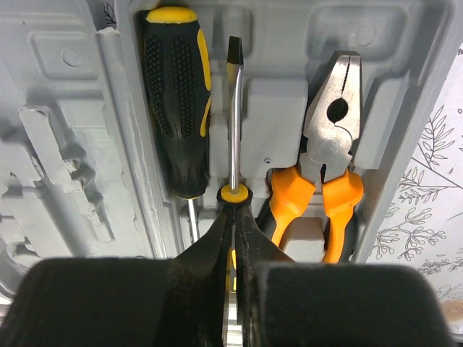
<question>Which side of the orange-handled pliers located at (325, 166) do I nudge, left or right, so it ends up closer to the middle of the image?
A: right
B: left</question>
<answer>A</answer>
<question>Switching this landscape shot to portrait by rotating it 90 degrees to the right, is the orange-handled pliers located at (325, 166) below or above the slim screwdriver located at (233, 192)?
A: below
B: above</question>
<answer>A</answer>
